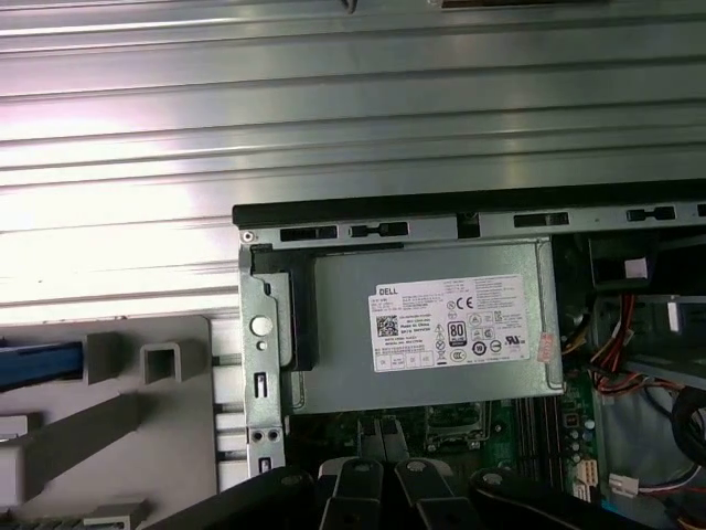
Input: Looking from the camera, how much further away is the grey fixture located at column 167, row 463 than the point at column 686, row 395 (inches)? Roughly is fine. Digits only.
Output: 2
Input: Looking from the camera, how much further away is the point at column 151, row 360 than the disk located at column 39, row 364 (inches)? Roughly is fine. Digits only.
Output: 2
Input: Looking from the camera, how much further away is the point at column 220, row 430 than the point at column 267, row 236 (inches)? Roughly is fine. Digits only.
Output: 6
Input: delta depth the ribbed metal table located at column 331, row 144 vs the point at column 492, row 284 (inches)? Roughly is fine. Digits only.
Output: 7
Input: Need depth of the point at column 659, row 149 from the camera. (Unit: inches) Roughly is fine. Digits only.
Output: 15
